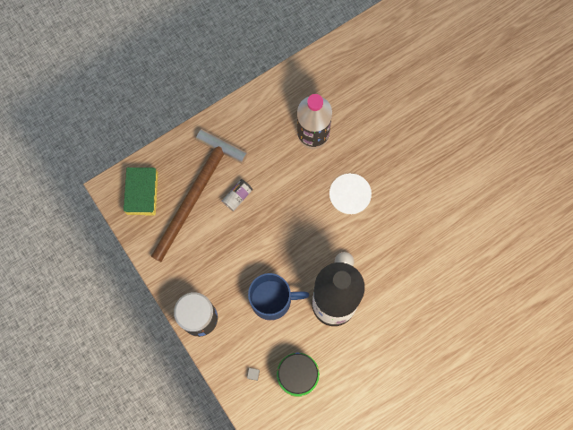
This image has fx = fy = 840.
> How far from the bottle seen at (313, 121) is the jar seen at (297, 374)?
roughly 0.49 metres
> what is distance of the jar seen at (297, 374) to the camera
roughly 1.57 metres
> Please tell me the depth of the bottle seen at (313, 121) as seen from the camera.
roughly 1.64 metres
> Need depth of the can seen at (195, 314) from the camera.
roughly 1.59 metres
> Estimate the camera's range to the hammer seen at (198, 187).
roughly 1.73 metres
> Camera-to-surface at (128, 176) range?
roughly 1.73 metres
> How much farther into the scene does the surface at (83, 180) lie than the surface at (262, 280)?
roughly 0.80 metres
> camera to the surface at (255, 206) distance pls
roughly 1.75 metres
